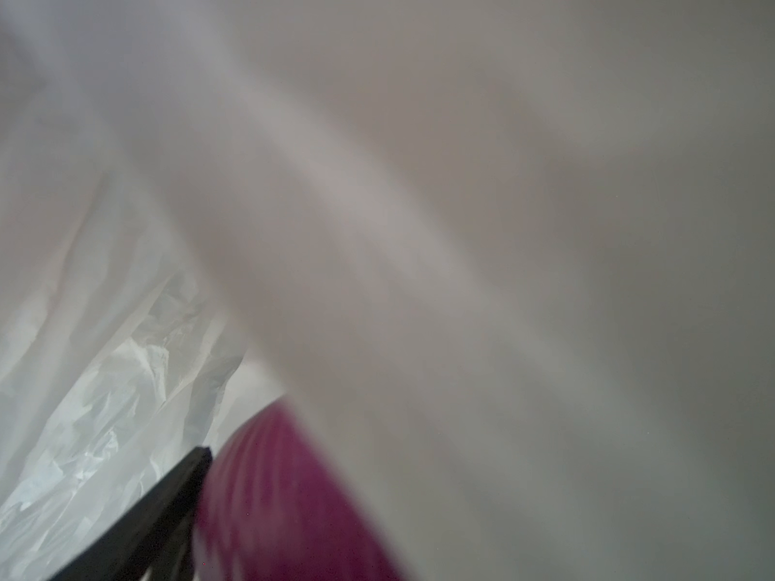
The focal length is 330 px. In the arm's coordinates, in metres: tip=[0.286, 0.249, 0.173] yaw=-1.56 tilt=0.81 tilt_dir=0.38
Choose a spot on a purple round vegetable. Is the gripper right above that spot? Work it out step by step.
Purple round vegetable: at (294, 502)
Spot straight below the gripper: (342, 465)
Gap right in the image ≈ -0.005 m
Gap up in the image ≈ -0.004 m
Image right, in the arm's axes = (cos(yaw), sin(yaw)) = (cos(-1.56), sin(-1.56)) = (0.011, -1.000)
Image up, in the arm's axes = (-sin(yaw), cos(yaw)) = (1.000, 0.011)
Move = gap right * image right + gap up * image up = -0.005 * (0.011, -1.000) + (-0.004) * (1.000, 0.011) = (-0.004, 0.005) m
Goal = tip + move = (0.286, 0.249) + (-0.004, 0.005) = (0.282, 0.254) m
Distance to move = sqrt((-0.004)^2 + 0.005^2) = 0.006 m
Lined up (within 0.02 m)? 0.006 < 0.02, so yes
